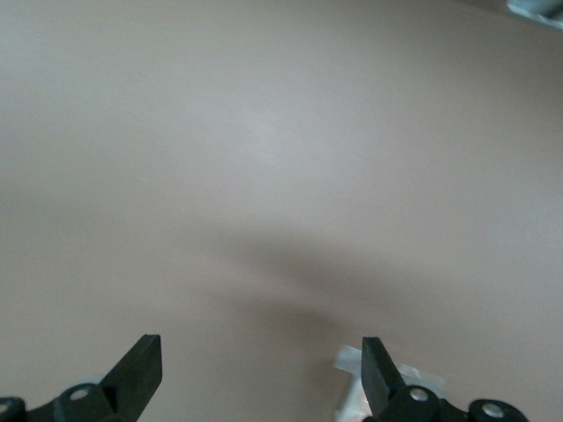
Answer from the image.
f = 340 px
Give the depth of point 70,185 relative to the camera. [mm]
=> approximately 404 mm
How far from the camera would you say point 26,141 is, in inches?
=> approximately 15.8 in
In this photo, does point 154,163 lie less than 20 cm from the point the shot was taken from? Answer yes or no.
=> no
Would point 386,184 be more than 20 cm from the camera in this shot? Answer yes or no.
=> yes
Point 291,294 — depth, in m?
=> approximately 0.408 m
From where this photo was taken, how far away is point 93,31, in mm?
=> approximately 387 mm
